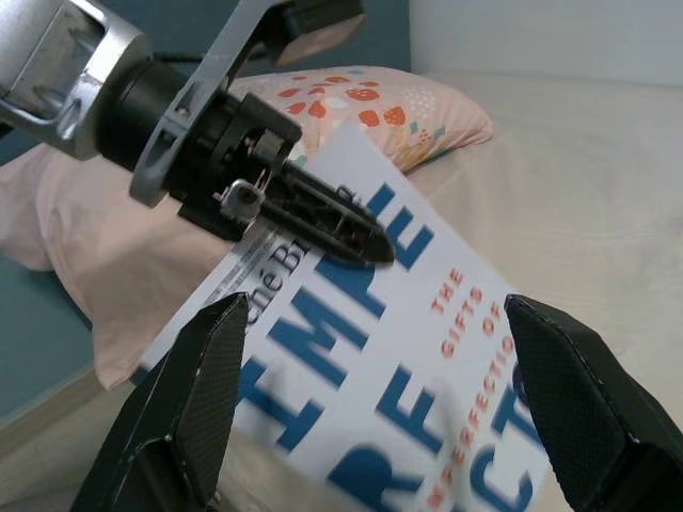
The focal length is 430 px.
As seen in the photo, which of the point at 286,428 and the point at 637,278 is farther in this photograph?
the point at 637,278

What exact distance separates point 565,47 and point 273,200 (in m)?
0.871

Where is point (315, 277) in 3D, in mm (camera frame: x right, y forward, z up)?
(-12, 195, -12)

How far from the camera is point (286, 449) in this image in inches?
6.51

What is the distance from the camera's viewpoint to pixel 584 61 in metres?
0.813

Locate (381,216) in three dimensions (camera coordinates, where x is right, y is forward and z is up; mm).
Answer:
(20, 214, 17)

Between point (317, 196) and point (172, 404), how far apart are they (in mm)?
125

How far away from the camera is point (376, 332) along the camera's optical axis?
0.200 m

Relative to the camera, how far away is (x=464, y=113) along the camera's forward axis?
644mm

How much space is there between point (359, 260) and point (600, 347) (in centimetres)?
12.2

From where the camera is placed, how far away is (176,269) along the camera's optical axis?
0.394 meters

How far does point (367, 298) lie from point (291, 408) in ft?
0.196

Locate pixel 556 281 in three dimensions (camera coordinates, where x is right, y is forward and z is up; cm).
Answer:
(18.4, 36.3, -2.6)

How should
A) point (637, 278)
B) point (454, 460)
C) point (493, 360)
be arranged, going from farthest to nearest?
point (637, 278)
point (493, 360)
point (454, 460)

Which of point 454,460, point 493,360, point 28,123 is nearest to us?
point 28,123

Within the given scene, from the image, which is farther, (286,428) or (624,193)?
(624,193)

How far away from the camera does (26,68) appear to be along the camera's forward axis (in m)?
0.138

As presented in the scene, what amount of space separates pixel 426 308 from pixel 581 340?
0.131 metres

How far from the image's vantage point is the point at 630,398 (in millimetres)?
70

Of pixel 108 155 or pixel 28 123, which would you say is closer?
pixel 28 123

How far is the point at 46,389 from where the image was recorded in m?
0.905

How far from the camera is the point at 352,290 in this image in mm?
200

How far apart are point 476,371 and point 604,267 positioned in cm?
22.8
